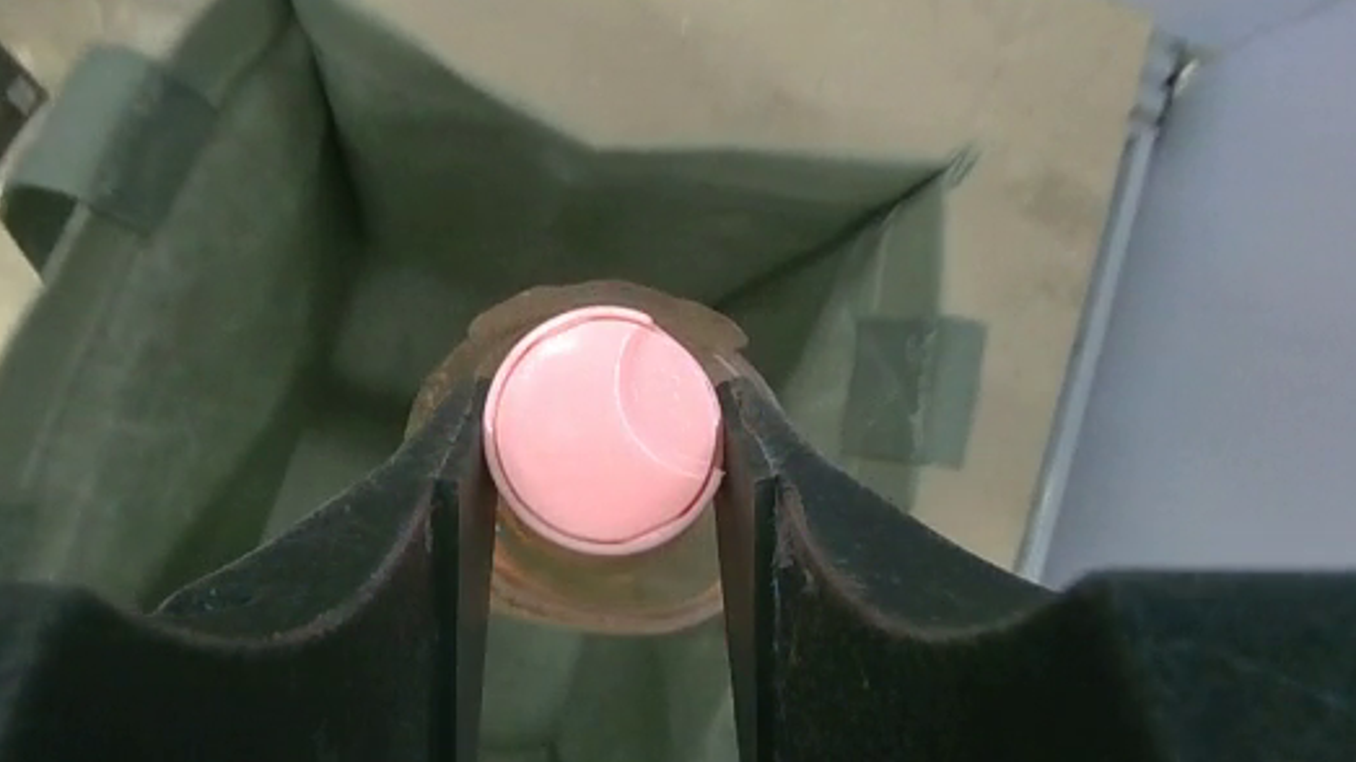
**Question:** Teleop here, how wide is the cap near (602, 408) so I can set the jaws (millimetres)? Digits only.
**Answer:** 28

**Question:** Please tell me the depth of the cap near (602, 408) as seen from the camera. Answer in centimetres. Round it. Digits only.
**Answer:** 12

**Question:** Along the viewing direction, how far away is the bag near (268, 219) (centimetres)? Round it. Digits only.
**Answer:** 32

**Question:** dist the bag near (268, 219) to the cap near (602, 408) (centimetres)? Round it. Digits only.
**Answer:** 23

